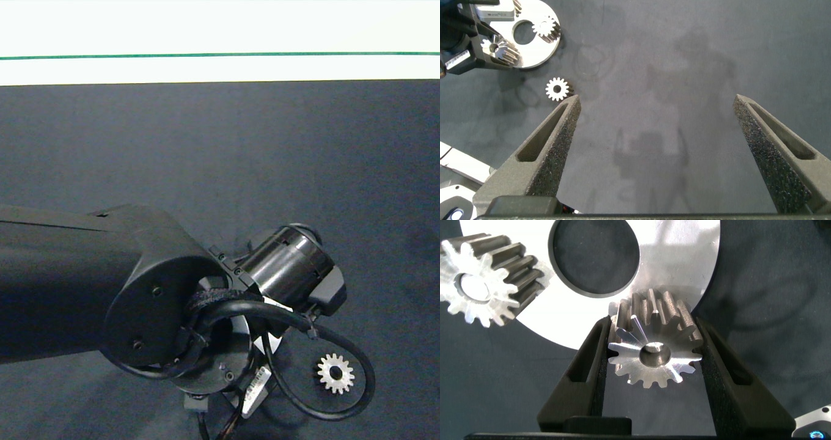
the camera and pixel (x=664, y=410) more than 40 centimeters apart? no
Estimate the camera's range to the round silver plate @ (x=685, y=257). 11.5 centimeters
Depth of pixel (x=803, y=274) from the viewer? 12.9 centimeters
Give the depth of the larger gear @ (x=653, y=348) relative to the camera. 11.4 centimeters
From the larger gear @ (x=653, y=348), how far is pixel (x=506, y=315)? 8.0 centimeters
Pixel (x=467, y=415) vs pixel (x=506, y=315): is the first one nearer the camera? no
Which is closer: pixel (x=768, y=235), pixel (x=526, y=337)? pixel (x=768, y=235)
